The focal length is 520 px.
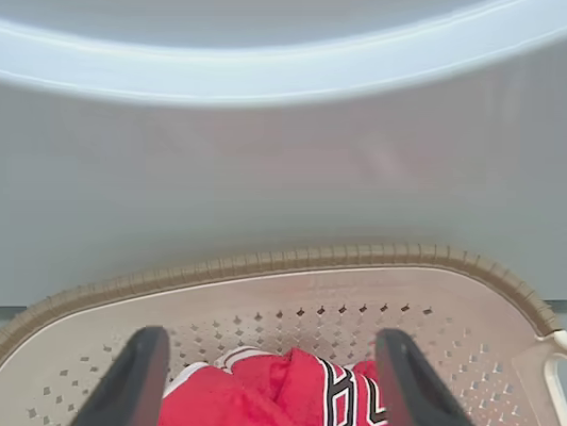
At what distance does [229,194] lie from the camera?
0.719 ft

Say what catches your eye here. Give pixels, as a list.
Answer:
- basket (260, 263)

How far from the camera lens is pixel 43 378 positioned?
0.768ft

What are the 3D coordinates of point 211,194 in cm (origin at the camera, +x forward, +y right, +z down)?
(21.9, -3.0, -0.7)

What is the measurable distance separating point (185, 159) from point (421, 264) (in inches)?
4.47

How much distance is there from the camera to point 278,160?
0.671ft

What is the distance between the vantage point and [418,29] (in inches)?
7.14

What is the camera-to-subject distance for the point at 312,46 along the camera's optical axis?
18.8 centimetres

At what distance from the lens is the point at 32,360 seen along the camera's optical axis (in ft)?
0.736

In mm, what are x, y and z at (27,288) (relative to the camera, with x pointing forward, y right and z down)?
(288, -144, 42)

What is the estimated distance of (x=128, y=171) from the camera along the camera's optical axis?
0.670 feet

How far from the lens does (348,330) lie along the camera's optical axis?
26.8 cm
